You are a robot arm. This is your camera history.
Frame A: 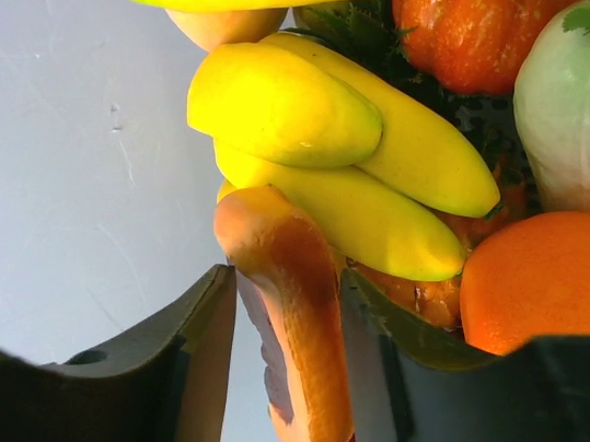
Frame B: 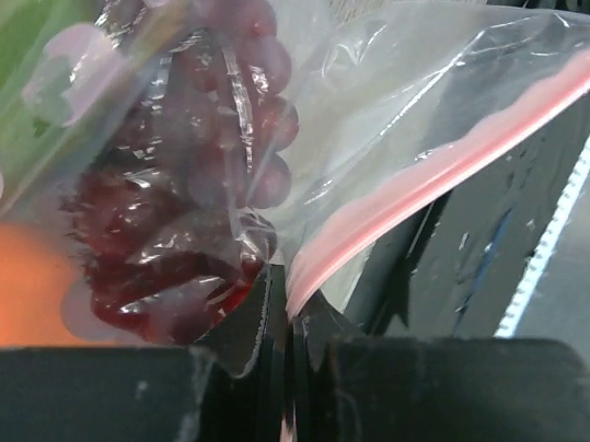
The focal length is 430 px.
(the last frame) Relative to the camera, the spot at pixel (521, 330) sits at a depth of 36.4 cm.
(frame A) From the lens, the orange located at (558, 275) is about 13.0 cm away.
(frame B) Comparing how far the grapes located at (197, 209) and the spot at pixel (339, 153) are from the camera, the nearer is the grapes located at (197, 209).
